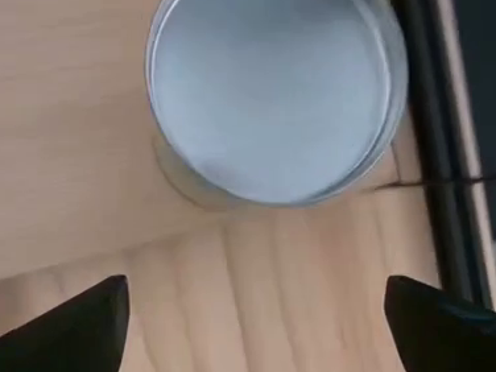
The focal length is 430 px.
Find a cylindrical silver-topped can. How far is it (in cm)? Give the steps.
Pixel: (277, 70)
Opposite edges: (149, 93), (405, 93)
Size in pixels = 405 - 149 = 256 px
Actual size ~ 7.0 cm
Depth = focal length * actual size / size in pixels = 430 * 7.0 / 256 = 11.8 cm
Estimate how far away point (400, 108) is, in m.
0.118
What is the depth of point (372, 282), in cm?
26.5
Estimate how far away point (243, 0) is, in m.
0.108
